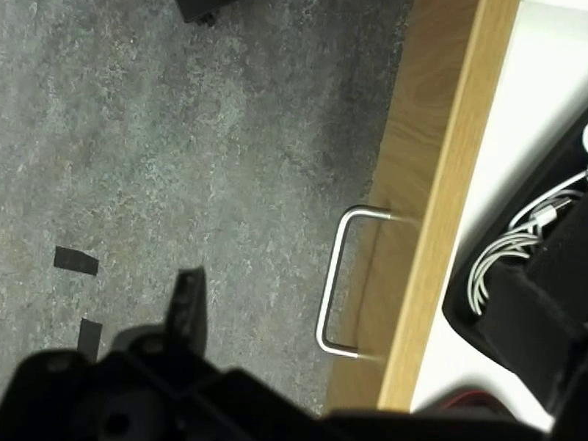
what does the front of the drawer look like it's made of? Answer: it looks like it's made of wood, or something with a wood finish.
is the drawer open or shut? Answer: it's open
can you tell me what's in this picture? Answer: it's a view down at a grey mottled floor and a wood-fronted drawer with a metal handle, with a coiled white cable in a black container inside and part of a dark gripper at the bottom.
Which one is more in the foreground, pixel (x=142, y=39) or pixel (x=466, y=119)? Answer in a sentence. Answer: Of pixel (x=142, y=39) and pixel (x=466, y=119), the shallower in depth is pixel (x=466, y=119).
Is pixel (x=103, y=418) or is pixel (x=307, y=304) the farther one from the camera? Answer in a sentence. Answer: Of pixel (x=103, y=418) and pixel (x=307, y=304), the camera is farther from pixel (x=307, y=304).
From this vantage point, how far off is the silver handle at (x=330, y=282)? A rough figure will do. Answer in a sentence. Answer: The silver handle at (x=330, y=282) appears at a camera distance of 371 millimetres.
How much distance separates the camera from pixel (x=236, y=349)? A rough figure will do. Answer in a sentence. Answer: From the lens, pixel (x=236, y=349) is about 1239 millimetres away.
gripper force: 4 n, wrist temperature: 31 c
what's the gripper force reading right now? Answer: 4 n
